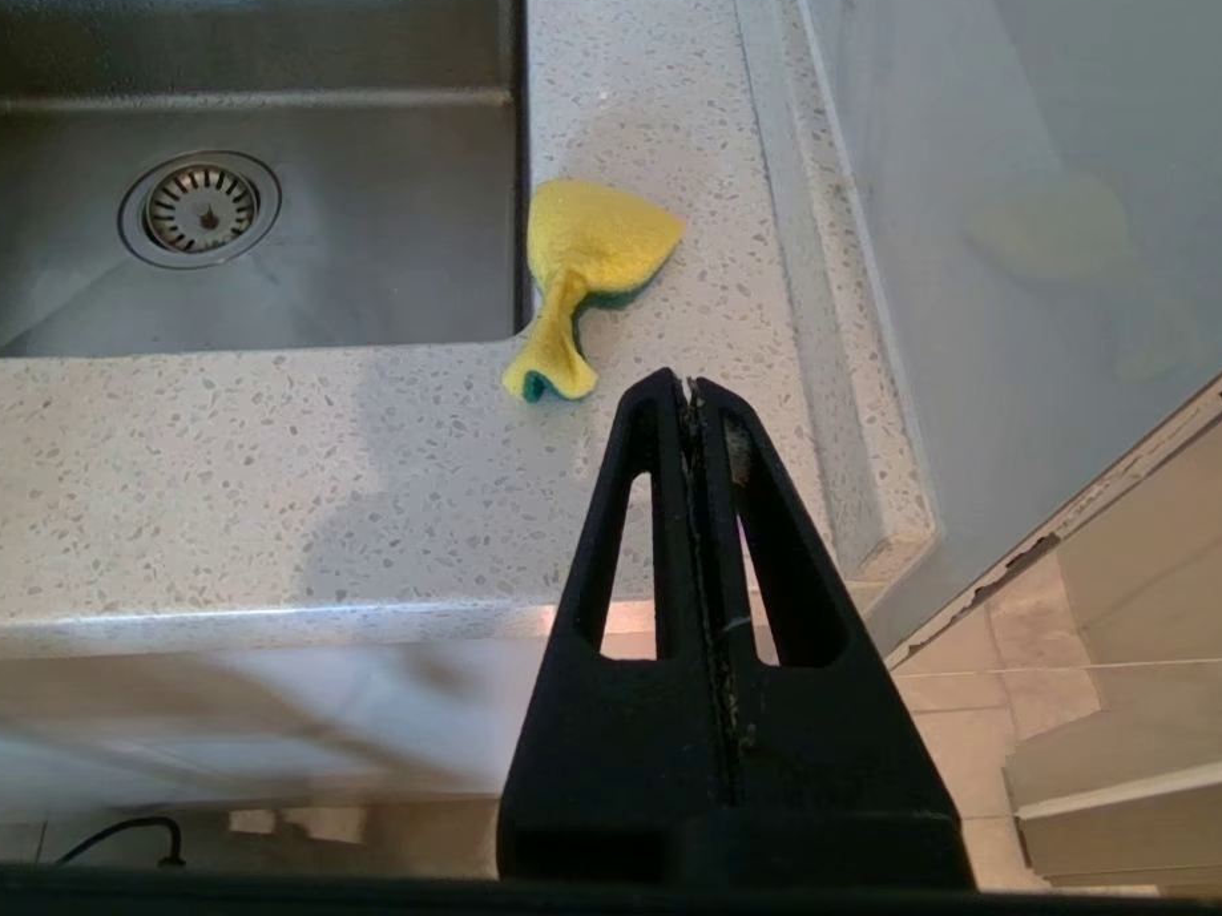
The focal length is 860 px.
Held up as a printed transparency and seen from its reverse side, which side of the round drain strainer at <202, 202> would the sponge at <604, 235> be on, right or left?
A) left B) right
A

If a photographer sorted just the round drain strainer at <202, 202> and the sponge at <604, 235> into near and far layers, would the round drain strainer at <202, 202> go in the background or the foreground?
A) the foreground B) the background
B

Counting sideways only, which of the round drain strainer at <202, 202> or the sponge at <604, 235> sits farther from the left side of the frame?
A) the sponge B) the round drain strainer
A

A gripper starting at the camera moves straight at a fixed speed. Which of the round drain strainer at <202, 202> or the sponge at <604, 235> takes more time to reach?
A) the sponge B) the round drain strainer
B

